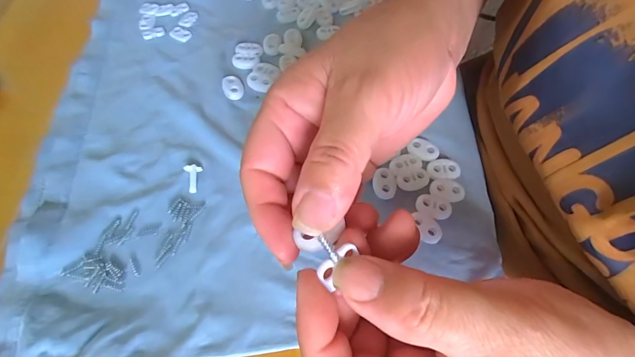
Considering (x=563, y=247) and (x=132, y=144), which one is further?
(x=132, y=144)

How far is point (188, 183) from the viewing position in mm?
223

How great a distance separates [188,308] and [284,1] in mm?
266

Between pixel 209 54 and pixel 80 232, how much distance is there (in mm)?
164

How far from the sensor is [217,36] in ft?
0.967

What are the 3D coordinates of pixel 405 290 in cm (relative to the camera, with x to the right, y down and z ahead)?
(2.9, 3.7, 11.0)

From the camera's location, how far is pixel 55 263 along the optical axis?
19.4cm

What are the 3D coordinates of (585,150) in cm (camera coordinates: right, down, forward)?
(13.0, -1.3, 16.4)

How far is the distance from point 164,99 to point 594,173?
0.269 m

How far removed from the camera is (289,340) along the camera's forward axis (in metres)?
0.178

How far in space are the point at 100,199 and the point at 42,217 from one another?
3.1 cm

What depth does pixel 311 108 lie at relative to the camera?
0.142m

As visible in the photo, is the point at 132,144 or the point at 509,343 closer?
the point at 509,343

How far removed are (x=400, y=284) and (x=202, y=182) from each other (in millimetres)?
156

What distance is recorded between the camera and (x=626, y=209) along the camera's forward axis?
0.147 m

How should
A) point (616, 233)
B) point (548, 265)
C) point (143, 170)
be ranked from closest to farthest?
point (616, 233), point (548, 265), point (143, 170)

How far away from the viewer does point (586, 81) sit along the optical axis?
0.537ft

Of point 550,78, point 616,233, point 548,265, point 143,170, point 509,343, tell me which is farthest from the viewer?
point 143,170

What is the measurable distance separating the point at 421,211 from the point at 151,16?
0.286 m

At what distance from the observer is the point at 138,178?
8.85 inches

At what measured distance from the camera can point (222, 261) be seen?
7.87 inches

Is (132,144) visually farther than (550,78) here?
Yes

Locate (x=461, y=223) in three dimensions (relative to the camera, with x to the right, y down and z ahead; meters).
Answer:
(0.092, 0.029, 0.218)
